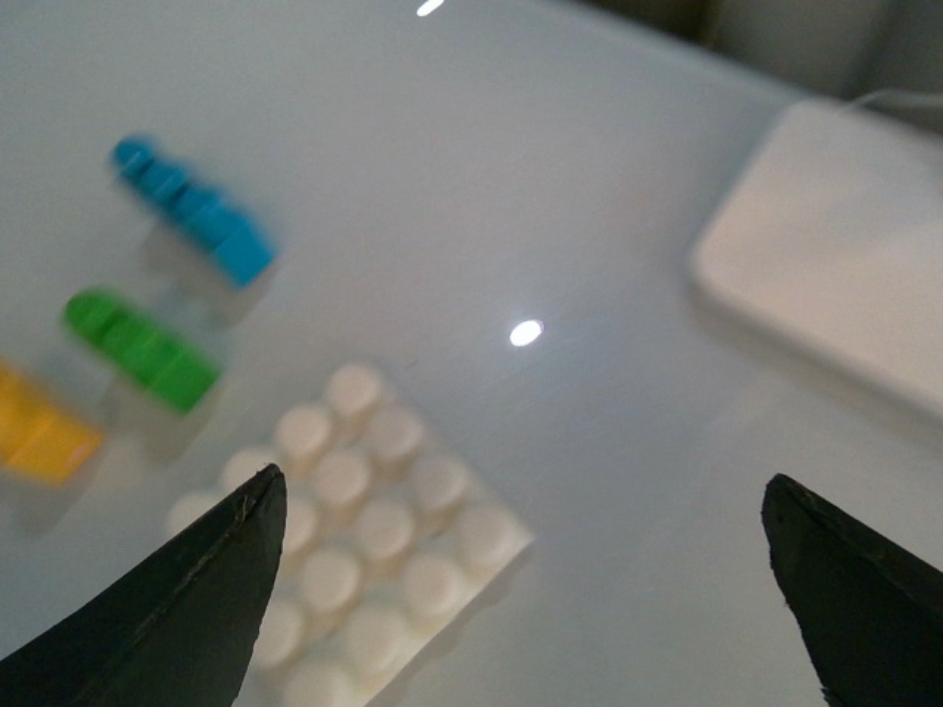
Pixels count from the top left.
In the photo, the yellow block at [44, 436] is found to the left of the gripper.
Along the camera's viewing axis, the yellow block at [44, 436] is 291 mm out.
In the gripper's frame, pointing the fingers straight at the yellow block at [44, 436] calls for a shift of 222 mm to the left and 109 mm down.
